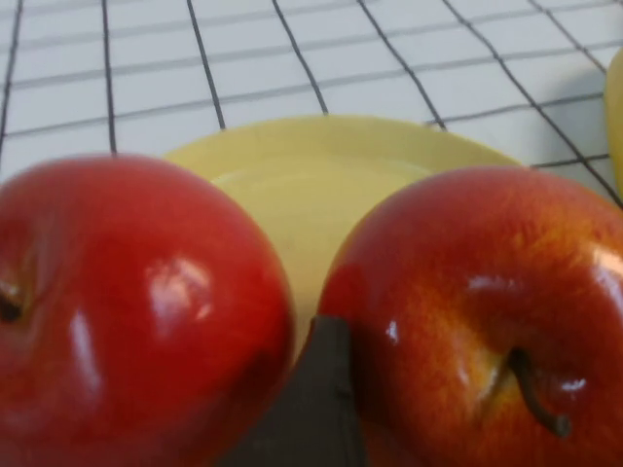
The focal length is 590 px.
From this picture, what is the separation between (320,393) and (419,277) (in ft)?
0.106

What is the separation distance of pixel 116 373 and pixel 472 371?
60 mm

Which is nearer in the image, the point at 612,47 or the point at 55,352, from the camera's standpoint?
the point at 55,352

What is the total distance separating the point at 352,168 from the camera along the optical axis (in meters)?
0.254

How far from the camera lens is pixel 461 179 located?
114 millimetres

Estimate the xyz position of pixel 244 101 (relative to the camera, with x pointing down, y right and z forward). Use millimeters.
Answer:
(-74, -33, 312)

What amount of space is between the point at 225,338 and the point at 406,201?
4.4 centimetres

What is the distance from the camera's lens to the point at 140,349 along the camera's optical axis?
0.101m

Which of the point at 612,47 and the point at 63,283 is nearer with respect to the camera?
the point at 63,283

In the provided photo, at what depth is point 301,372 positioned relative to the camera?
3.47 inches

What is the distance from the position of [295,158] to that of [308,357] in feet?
0.571

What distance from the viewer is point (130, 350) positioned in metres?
0.100

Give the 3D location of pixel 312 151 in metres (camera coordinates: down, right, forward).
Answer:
(-0.040, 0.002, 0.260)

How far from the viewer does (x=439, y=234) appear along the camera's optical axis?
10.5cm

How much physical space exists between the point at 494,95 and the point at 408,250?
222 millimetres

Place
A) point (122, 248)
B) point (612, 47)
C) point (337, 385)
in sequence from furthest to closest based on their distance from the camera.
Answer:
point (612, 47), point (122, 248), point (337, 385)

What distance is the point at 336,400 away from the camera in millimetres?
79

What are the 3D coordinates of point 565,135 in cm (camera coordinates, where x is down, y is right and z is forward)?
(-4.9, 11.9, 27.5)

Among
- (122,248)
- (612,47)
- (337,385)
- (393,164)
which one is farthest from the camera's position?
(612,47)

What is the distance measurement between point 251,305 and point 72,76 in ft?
0.892

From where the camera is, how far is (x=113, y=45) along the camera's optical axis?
0.357 meters

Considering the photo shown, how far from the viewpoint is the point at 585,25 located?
0.337 meters

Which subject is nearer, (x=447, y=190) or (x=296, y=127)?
(x=447, y=190)
